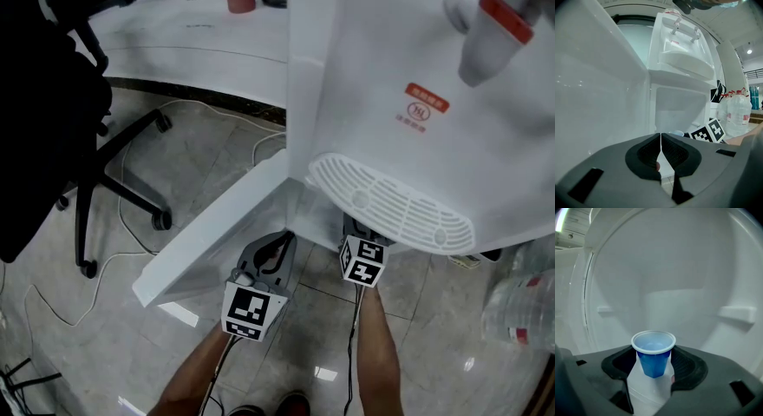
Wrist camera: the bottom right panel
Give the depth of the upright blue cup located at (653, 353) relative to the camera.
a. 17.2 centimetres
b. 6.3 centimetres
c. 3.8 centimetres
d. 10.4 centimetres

b

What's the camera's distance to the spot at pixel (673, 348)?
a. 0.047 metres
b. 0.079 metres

b

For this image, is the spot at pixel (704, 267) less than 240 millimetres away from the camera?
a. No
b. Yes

b

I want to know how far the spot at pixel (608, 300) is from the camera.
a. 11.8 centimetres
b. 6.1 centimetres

a

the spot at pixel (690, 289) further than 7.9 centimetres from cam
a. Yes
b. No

a

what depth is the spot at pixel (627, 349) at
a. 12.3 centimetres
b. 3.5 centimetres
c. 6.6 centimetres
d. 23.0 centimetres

c

